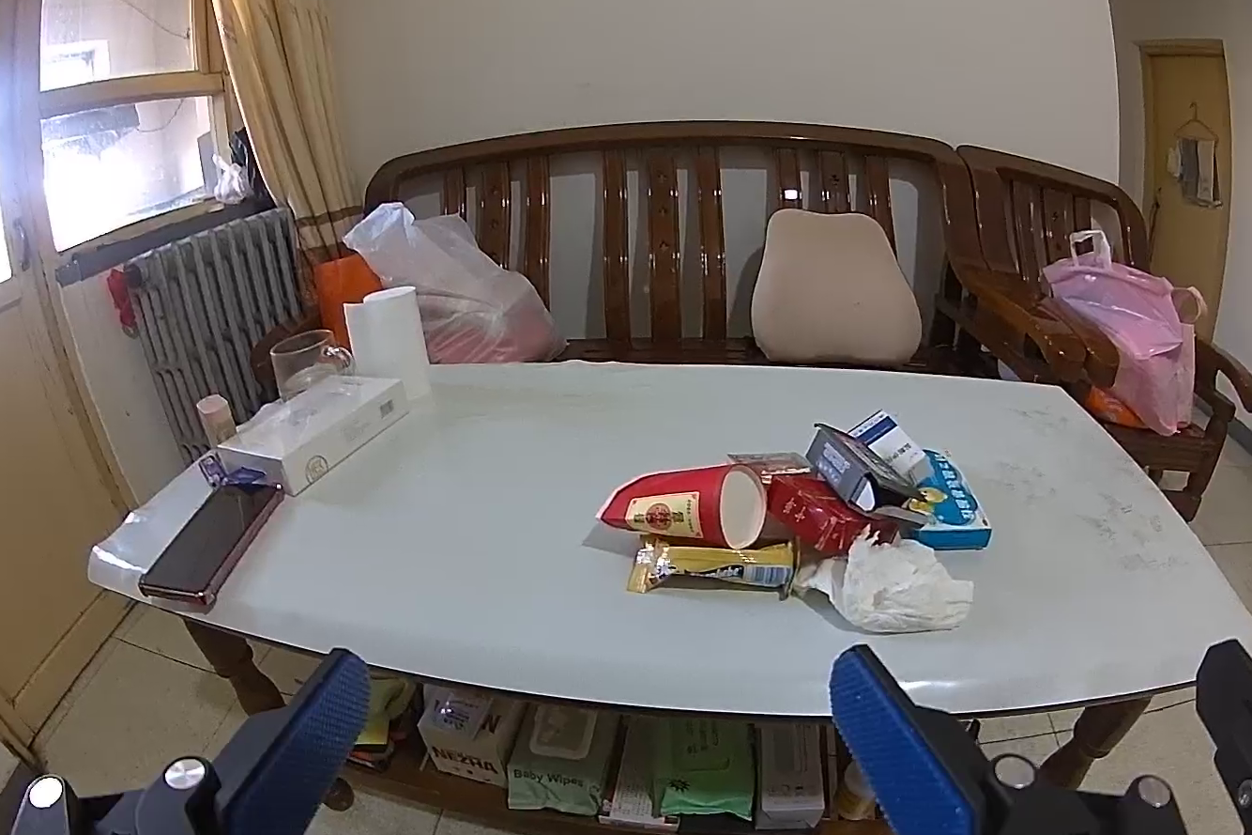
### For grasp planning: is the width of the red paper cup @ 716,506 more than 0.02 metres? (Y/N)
Y

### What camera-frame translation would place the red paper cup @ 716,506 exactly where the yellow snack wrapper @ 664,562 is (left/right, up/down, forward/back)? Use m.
left by 0.028 metres, then down by 0.034 metres, then forward by 0.019 metres

